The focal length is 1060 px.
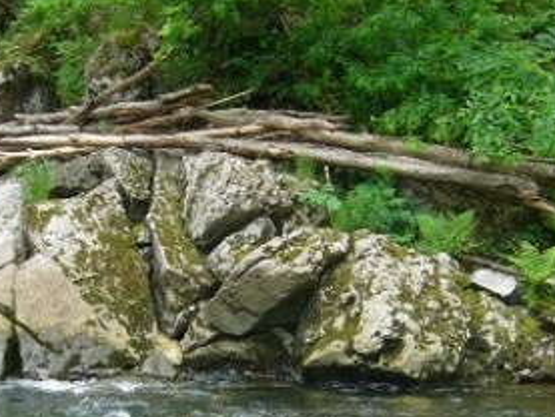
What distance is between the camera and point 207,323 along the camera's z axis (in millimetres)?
10922

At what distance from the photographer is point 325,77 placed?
14.0 m

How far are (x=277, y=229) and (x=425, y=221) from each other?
1.59 meters

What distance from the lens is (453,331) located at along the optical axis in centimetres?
1045

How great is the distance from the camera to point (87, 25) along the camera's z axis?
53.6 feet

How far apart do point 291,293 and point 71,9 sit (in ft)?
21.3

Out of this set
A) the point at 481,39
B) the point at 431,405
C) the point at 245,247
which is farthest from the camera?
the point at 481,39

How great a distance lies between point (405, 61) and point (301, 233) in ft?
11.3

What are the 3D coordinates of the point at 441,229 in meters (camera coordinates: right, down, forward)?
(1.74, 0.24, 11.52)

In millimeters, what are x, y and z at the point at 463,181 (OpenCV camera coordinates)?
(2059, -283, 12106)

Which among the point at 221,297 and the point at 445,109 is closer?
the point at 221,297

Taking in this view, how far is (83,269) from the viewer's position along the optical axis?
36.8 feet

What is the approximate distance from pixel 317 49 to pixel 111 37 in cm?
323

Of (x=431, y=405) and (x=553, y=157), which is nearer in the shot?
(x=431, y=405)

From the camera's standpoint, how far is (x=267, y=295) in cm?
1063

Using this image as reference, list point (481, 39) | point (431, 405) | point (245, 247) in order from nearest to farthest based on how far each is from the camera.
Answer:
point (431, 405) < point (245, 247) < point (481, 39)

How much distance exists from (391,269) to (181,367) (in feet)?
7.73

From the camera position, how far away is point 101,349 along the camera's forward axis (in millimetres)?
10788

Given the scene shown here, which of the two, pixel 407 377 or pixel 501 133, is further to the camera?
pixel 501 133

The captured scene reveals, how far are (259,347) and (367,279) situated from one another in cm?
134

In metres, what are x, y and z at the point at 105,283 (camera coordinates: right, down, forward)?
(-1.84, 0.80, 11.20)

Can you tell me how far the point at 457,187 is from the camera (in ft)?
40.8

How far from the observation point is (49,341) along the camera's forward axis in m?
10.8
